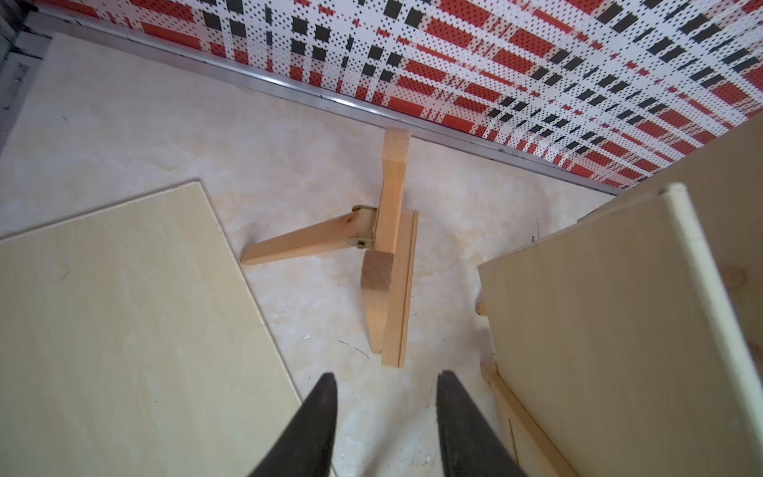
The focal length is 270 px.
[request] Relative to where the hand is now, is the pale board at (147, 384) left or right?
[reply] Left
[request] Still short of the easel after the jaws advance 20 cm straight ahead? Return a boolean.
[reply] False
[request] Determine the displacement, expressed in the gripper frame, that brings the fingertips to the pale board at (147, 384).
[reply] 23.8 cm to the left / 15.6 cm down / 11.3 cm forward
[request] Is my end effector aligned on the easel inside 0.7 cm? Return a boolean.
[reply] False
